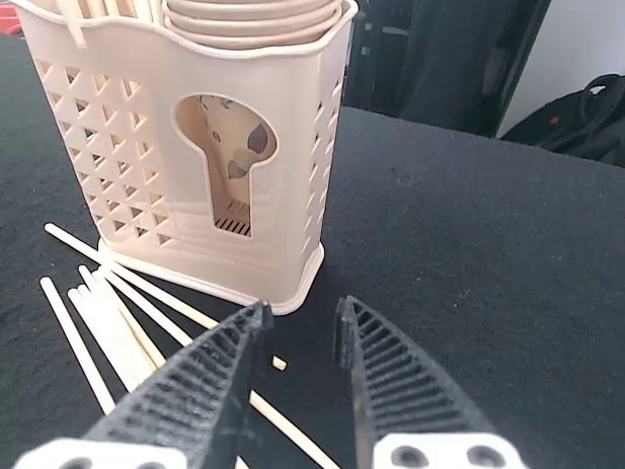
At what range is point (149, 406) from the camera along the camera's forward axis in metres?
0.09

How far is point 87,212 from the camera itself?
0.32 m

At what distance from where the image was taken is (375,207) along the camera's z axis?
1.171ft

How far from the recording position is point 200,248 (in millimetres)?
264

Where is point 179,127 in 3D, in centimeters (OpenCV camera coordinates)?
(-6.1, -4.9, 21.0)

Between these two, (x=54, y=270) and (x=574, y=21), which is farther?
(x=574, y=21)

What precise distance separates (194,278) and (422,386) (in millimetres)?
212

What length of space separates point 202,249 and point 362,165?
184mm

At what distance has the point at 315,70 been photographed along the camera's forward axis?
0.17 metres

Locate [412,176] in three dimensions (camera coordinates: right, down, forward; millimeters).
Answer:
(85, -49, 389)

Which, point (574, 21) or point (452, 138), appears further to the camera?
point (574, 21)

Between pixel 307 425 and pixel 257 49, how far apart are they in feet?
0.57

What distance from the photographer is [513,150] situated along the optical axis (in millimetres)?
425

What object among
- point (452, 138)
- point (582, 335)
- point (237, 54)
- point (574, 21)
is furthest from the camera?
point (574, 21)

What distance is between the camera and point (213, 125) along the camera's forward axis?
0.677 feet

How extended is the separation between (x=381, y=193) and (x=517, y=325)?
0.14 metres

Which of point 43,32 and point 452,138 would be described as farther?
point 452,138

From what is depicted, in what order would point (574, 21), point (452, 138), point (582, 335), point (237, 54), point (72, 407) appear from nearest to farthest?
point (237, 54) < point (72, 407) < point (582, 335) < point (452, 138) < point (574, 21)

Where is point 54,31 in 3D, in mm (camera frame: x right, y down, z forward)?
(-110, -86, 193)

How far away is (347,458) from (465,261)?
0.523ft

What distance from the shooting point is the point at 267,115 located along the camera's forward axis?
0.19 meters

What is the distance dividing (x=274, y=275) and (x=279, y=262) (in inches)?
0.46

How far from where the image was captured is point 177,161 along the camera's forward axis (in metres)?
0.22
